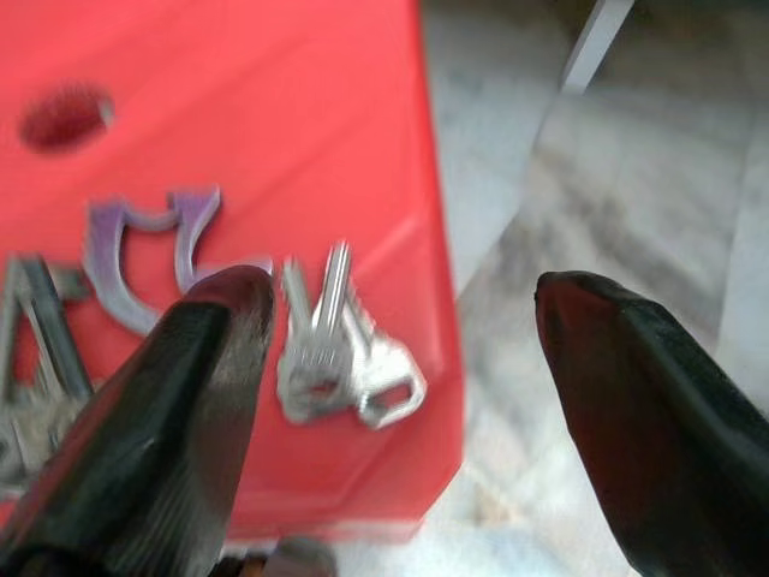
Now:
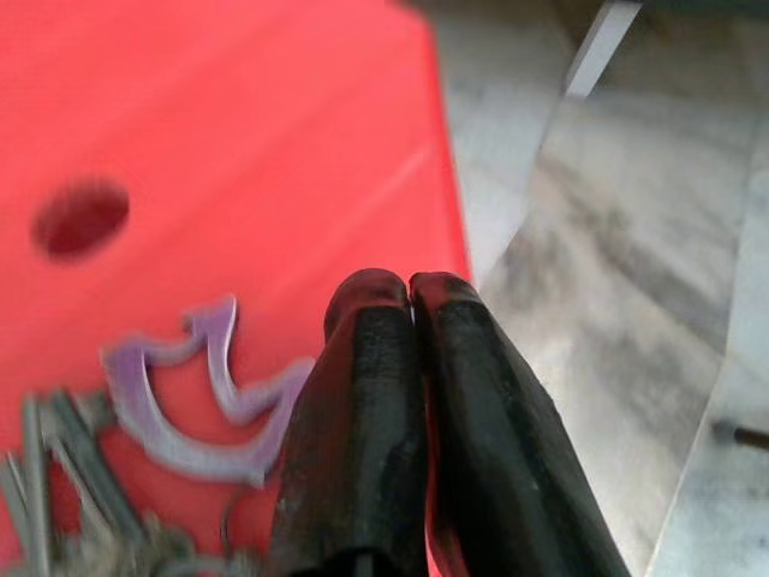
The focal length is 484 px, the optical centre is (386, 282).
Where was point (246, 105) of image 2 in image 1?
[227, 27]
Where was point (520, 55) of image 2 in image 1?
[519, 51]
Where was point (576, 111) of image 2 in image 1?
[573, 104]
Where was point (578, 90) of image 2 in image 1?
[575, 83]
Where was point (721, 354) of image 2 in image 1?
[714, 339]
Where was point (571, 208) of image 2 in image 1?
[566, 197]
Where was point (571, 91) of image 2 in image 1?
[568, 84]
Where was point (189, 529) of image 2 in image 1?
hidden
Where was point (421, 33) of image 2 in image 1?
out of view
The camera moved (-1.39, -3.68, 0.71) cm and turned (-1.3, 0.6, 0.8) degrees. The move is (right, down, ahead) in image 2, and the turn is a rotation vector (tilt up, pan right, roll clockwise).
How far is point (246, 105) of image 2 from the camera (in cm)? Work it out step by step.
Same point in image 1: (227, 27)
Lens distortion: small
With the camera's turn undone = (227, 27) rotated by (1.3, -0.6, -0.8) degrees = (216, 14)
Disparity in y = 14 - 105 = -91 px
Pixels from centre = 14 - 282 = -268 px
Depth = (focal length · move down - pixels from centre · move ahead) / disparity = (484 · (-3.68) - (-268) · 0.71) / (-91) = (-1781.12 - (-190.28)) / (-91) = -1590.84 / (-91) = 17.5 cm
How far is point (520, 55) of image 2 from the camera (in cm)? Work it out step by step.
Same point in image 1: (519, 51)
Lens distortion: small
With the camera's turn undone = (519, 51) rotated by (1.3, -0.6, -0.8) degrees = (512, 36)
Disparity in y = 36 - 55 = -19 px
Pixels from centre = 36 - 282 = -246 px
Depth = (focal length · move down - pixels from centre · move ahead) / disparity = (484 · (-3.68) - (-246) · 0.71) / (-19) = (-1781.12 - (-174.66)) / (-19) = -1606.46 / (-19) = 84.6 cm
